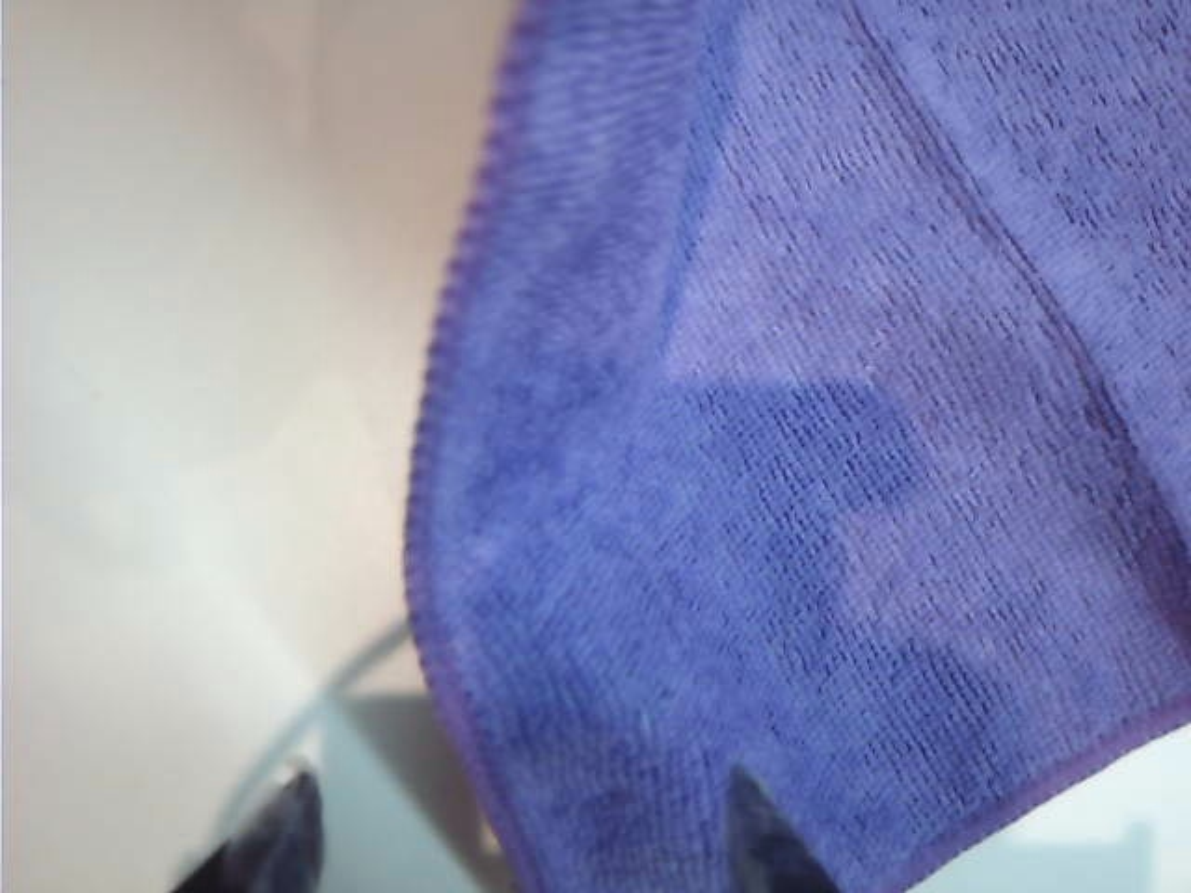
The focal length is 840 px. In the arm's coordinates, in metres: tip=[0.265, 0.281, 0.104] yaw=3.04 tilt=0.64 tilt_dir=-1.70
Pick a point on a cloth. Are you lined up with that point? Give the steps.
Cloth: at (801, 493)
Where the gripper would land, going straight down: (553, 674)
Gap right in the image ≈ 0.047 m
Gap up in the image ≈ 0.035 m
Image right, in the arm's axes = (cos(yaw), sin(yaw)) = (cos(3.04), sin(3.04)) = (-0.995, 0.101)
Image up, in the arm's axes = (-sin(yaw), cos(yaw)) = (-0.101, -0.995)
Move = gap right * image right + gap up * image up = 0.047 * (-0.995, 0.101) + 0.035 * (-0.101, -0.995) = (-0.050, -0.030) m
Goal = tip + move = (0.265, 0.281) + (-0.050, -0.030) = (0.215, 0.251) m
Length of the move = sqrt((-0.050)^2 + (-0.030)^2) = 0.058 m
Lined up (within 0.02 m)? 0.058 >= 0.02, so no
